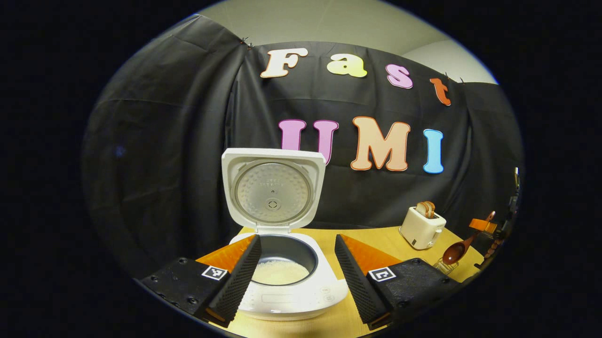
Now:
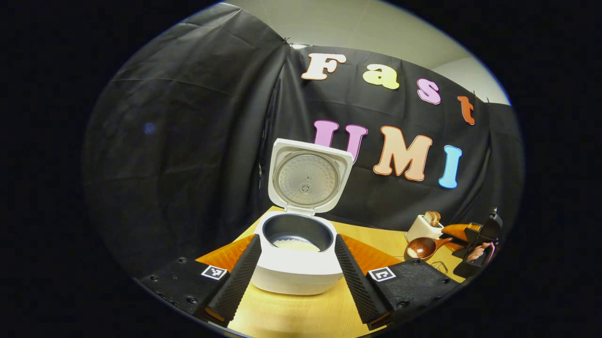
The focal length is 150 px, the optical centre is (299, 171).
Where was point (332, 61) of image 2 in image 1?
[293, 55]
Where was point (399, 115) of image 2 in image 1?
[371, 104]
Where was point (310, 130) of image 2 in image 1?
[275, 133]
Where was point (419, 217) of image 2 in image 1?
[411, 209]
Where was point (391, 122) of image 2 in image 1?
[363, 112]
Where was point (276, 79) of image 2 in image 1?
[233, 82]
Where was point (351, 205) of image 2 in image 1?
[333, 209]
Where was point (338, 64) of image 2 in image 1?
[300, 57]
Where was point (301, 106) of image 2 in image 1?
[263, 108]
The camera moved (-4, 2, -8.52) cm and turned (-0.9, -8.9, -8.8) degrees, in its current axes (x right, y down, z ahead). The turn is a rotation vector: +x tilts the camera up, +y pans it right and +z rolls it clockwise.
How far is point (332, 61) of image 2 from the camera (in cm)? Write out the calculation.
Match in image 1: (293, 55)
Lens distortion: too large to triangulate
Estimated depth ≈ 72.8 cm
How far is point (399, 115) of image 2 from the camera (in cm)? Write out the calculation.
Match in image 1: (371, 104)
Lens distortion: too large to triangulate
Estimated depth ≈ 63.7 cm
